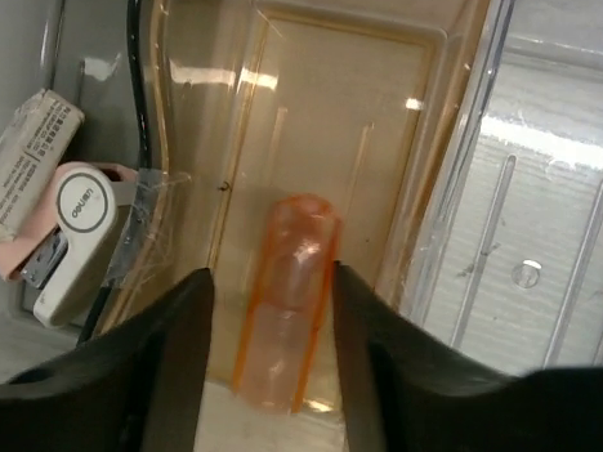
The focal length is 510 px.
> How far is point column 419, row 14 from where the picture was taken (inches)?
6.1 inches
> camera to point column 376, row 179 distance pls
In inches, please.
7.2 inches
> Measure point column 492, row 335 to point column 424, row 80, straight line. In inches, please.
3.6 inches
> How far off is point column 376, row 179 from point column 235, row 250 (inches)?
2.4 inches
> How much distance separates the camera from point column 235, row 250 (inches)?
7.7 inches
